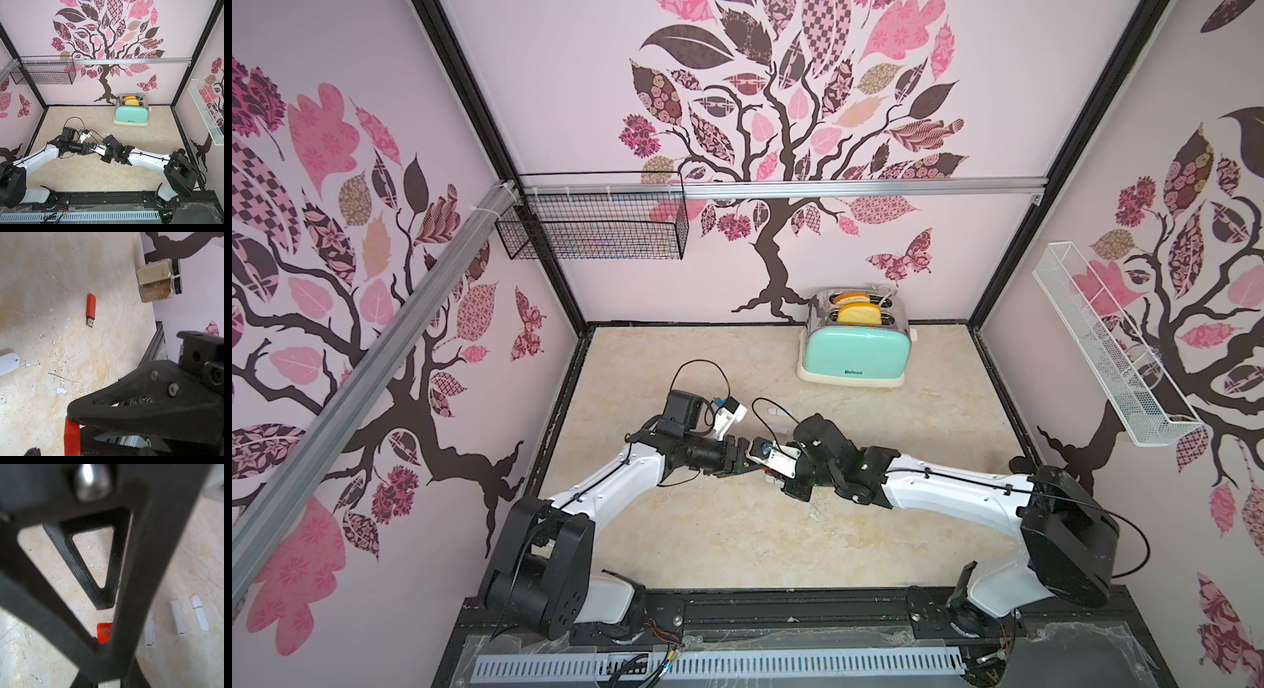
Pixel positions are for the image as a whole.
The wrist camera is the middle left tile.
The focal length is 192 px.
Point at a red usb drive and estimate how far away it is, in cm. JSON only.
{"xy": [91, 308], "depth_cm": 32.9}
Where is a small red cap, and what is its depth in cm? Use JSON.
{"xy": [72, 444], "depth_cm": 10.2}
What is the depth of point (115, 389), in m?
0.13
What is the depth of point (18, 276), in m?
0.22
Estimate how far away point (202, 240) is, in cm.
56.9
